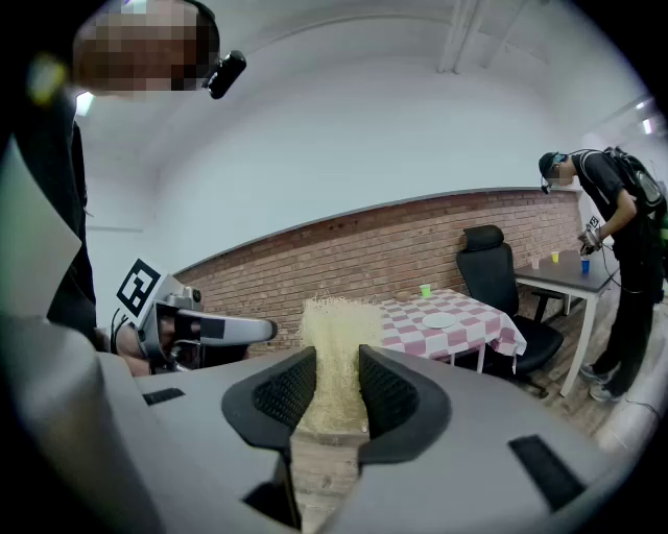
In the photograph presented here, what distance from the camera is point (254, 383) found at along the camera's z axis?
5.2cm

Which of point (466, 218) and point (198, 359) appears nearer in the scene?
point (198, 359)

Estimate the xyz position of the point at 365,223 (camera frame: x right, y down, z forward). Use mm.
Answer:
(231, -351, 1188)

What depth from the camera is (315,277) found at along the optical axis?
4.231 feet

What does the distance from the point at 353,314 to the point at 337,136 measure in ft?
4.627

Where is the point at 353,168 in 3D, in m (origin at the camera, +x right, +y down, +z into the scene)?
(0.125, -0.731, 1.031)

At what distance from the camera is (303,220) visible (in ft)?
3.702

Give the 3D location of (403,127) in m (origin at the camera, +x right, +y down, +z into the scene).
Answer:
(0.526, -1.104, 0.934)

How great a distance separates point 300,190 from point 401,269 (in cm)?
98.2

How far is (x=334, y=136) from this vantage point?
103.0cm

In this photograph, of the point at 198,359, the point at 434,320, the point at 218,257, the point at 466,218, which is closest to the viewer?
the point at 198,359

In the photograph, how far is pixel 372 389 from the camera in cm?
8.3

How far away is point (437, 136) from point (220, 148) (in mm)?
2088

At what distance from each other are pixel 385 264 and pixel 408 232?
30.8 centimetres

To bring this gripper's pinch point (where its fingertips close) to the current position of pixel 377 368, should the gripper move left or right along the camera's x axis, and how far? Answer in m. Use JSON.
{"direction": "right", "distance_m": 0.030}

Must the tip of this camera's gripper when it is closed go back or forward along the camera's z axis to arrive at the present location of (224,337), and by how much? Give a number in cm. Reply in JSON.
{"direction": "forward", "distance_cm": 2.7}

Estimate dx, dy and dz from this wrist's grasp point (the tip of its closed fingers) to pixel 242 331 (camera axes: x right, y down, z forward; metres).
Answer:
(-0.090, 0.012, 0.038)

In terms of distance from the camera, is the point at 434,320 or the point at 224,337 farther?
the point at 434,320

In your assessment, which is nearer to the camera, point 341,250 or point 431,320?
point 431,320

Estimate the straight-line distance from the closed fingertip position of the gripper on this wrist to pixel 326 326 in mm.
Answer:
12

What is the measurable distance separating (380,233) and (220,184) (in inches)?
62.67

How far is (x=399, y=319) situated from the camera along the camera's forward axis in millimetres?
802

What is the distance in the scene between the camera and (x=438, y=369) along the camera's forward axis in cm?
5.7

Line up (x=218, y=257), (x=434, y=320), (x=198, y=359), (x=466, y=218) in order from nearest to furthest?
1. (x=198, y=359)
2. (x=434, y=320)
3. (x=466, y=218)
4. (x=218, y=257)

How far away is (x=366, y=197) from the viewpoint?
1034 mm

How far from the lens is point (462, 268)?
0.928m

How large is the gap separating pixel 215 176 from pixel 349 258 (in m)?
1.605
